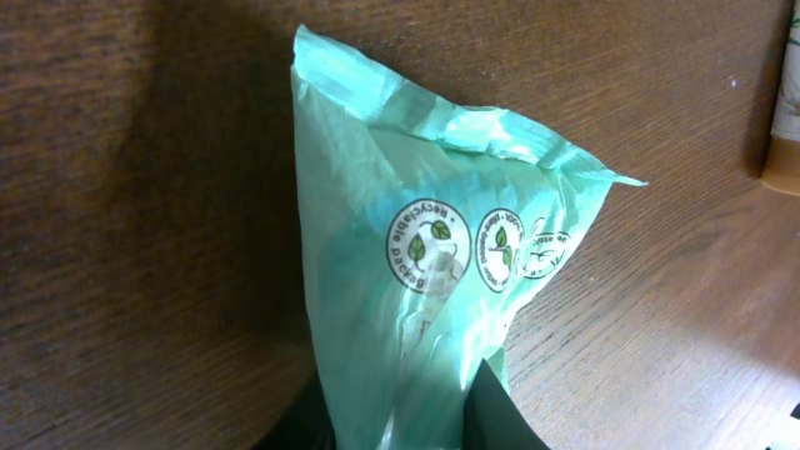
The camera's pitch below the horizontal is 54°.
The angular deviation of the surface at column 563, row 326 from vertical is 90°.
